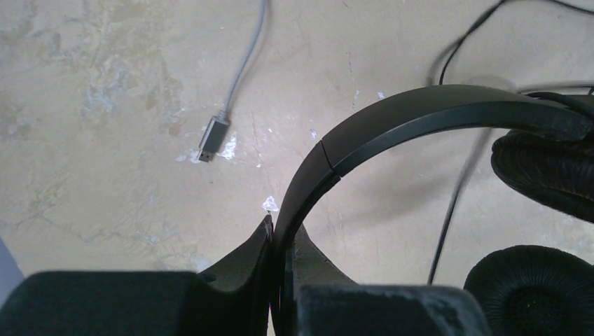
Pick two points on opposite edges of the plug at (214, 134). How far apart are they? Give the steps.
Actual span ~ 4.9 cm
Endpoints: (202, 161), (222, 118)
Span in pixels = sqrt((222 - 202)**2 + (161 - 118)**2) = 47 px
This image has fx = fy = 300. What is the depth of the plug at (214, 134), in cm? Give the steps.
Depth = focal length * actual span / span in pixels = 300 * 4.9 / 47 = 31.3 cm
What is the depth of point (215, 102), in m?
0.300
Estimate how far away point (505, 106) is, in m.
0.084
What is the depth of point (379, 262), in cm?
30.6
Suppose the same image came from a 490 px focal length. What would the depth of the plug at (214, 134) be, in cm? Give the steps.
Depth = focal length * actual span / span in pixels = 490 * 4.9 / 47 = 51.1 cm
